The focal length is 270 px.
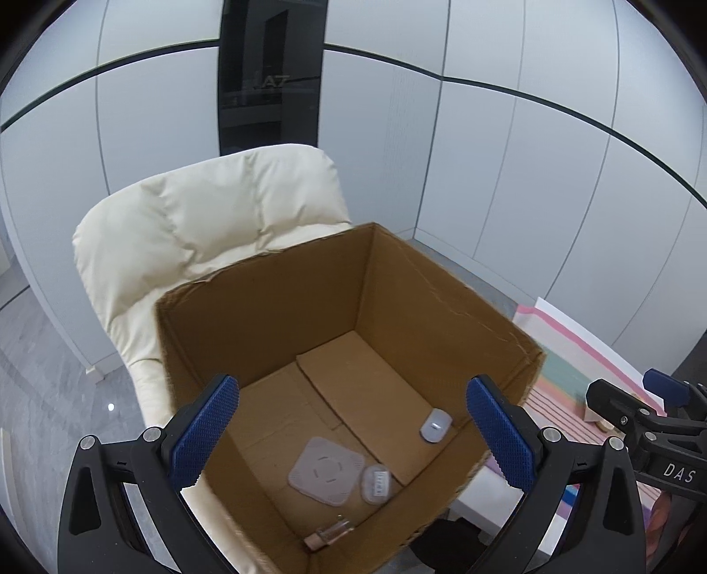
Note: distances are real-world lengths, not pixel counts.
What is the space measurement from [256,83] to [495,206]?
3.937 ft

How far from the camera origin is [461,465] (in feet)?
0.591

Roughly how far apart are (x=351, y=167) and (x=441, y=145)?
1.951 ft

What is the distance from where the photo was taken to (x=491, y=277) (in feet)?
4.485

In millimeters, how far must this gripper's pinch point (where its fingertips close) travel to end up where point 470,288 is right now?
206

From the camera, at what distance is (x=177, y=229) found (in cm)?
36.4

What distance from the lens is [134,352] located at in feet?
0.941

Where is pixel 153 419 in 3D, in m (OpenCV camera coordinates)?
(-0.227, 0.139, 0.227)

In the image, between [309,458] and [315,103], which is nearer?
[309,458]

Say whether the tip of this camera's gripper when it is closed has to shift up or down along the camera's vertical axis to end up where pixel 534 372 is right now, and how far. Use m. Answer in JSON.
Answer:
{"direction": "down", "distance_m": 0.035}

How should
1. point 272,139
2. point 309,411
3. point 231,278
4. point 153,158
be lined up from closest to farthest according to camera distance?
point 231,278 < point 309,411 < point 153,158 < point 272,139

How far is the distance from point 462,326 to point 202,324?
0.302m

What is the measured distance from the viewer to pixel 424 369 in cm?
38.8

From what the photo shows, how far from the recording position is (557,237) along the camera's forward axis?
0.976m

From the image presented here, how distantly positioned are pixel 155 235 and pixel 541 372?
2.306ft

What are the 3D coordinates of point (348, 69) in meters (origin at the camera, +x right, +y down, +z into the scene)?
(-0.010, -0.869, 0.754)

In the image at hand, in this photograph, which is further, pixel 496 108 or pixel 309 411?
pixel 496 108

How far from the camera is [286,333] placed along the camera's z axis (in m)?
0.380

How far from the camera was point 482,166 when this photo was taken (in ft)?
3.750

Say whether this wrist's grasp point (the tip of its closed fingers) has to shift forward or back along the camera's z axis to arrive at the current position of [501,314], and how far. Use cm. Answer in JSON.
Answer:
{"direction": "forward", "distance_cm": 12.8}

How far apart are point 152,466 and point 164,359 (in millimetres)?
156

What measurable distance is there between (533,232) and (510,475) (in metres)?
1.361

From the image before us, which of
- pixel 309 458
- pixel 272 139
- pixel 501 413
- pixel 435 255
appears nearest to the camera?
pixel 501 413

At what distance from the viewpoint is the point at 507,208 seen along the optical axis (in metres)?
1.132

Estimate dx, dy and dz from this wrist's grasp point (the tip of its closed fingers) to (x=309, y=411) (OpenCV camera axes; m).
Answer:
(-0.062, 0.133, 0.242)

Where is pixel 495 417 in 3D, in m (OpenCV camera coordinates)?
(0.051, 0.042, 0.079)

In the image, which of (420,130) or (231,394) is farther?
(420,130)
